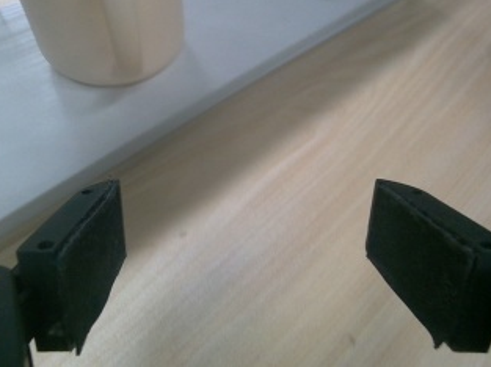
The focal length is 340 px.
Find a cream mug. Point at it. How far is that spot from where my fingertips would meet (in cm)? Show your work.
Where the fingertips would meet: pixel (240, 201), depth ≈ 11.4 cm
Cream mug: pixel (109, 33), depth ≈ 16.5 cm
Ahead = object depth - fingertip depth = 16.5 - 11.4 = 5.1 cm
Right of the fingertips ≈ -6.0 cm
Down from the fingertips ≈ -7.8 cm
Distance = √(ahead² + right² + down²) = √(5.1² + (-6.0)² + (-7.8)²) = 11.1 cm
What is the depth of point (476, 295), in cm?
6.4
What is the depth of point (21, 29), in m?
0.22
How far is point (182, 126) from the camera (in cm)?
20.2
